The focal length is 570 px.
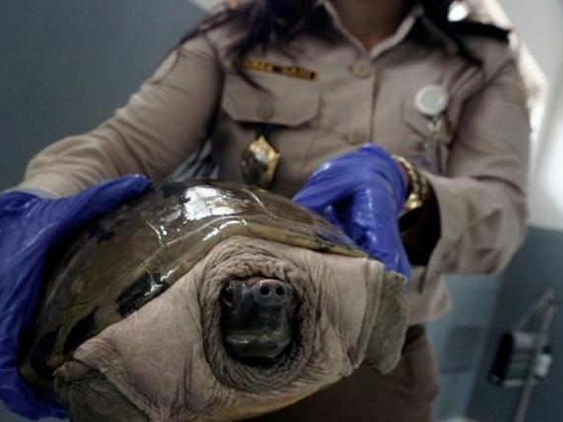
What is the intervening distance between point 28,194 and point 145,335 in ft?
0.99

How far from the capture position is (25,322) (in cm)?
54

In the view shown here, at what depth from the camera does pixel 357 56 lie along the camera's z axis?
30.5 inches

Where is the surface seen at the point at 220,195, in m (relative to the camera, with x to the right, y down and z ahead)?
(-0.05, -0.01, 0.50)

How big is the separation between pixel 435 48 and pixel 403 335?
0.45m

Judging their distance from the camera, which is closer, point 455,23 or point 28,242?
point 28,242

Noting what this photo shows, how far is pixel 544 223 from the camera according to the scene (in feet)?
7.23

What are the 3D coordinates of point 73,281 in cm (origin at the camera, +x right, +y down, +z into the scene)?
(-18, 6, 48)

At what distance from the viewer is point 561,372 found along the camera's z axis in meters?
2.10

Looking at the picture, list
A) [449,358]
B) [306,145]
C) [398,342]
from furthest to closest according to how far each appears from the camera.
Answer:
[449,358]
[306,145]
[398,342]

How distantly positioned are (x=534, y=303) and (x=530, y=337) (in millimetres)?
201

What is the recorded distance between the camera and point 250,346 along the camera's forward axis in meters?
0.39

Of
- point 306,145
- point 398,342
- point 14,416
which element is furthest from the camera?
point 14,416

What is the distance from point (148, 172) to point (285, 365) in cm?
43

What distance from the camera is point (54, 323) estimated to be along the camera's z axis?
471 mm

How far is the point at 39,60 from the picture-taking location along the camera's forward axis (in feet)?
2.70

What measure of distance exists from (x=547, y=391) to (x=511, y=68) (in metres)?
1.73

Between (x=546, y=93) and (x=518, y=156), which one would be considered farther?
(x=546, y=93)

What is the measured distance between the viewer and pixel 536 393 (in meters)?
2.15

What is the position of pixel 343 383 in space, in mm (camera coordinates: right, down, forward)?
(71, 199, 660)

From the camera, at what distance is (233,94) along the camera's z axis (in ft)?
2.49

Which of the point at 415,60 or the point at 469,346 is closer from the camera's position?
the point at 415,60

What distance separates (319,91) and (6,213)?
417mm
